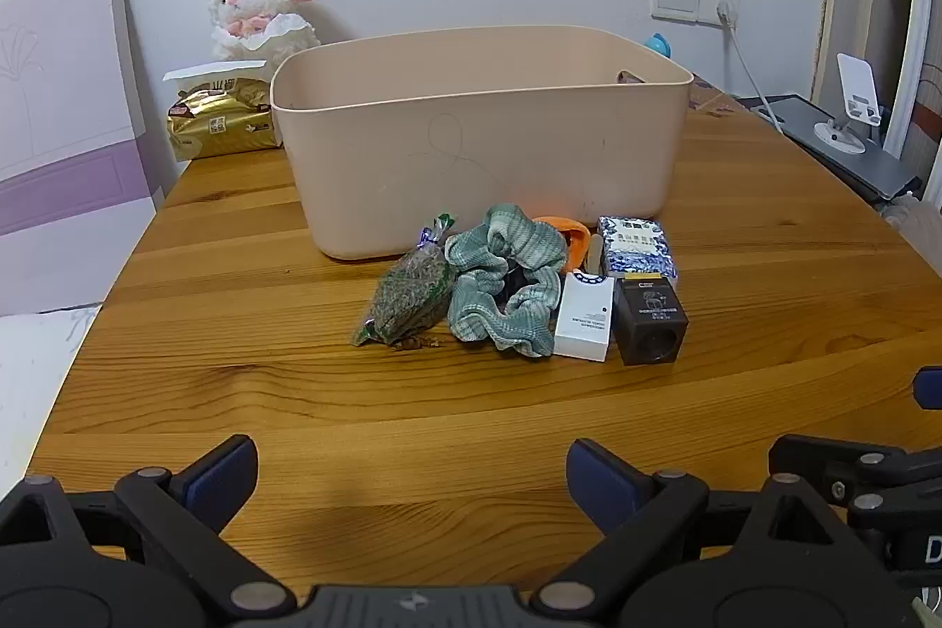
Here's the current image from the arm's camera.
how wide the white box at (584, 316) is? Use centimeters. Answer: Around 3.2 cm
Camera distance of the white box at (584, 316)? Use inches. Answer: Around 11.5 in
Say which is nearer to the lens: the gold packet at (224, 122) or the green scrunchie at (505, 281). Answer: The green scrunchie
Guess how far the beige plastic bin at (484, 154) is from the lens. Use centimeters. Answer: Around 31.3 cm
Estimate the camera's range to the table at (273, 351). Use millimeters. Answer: Around 317 mm
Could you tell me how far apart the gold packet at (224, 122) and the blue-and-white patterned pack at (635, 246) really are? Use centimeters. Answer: Around 45.3 cm
